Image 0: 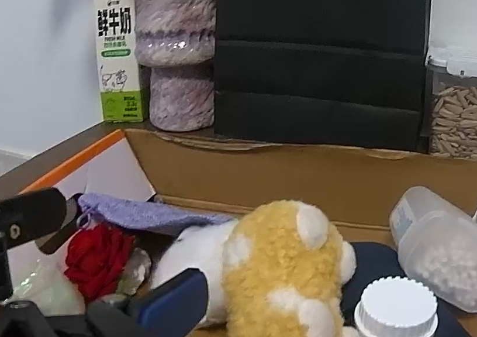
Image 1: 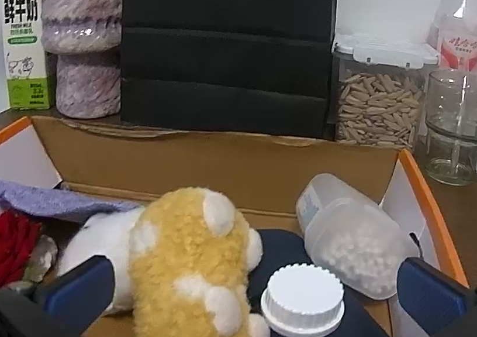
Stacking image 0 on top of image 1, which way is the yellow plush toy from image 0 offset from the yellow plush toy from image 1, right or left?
Right.

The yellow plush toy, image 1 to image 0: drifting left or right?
Right.

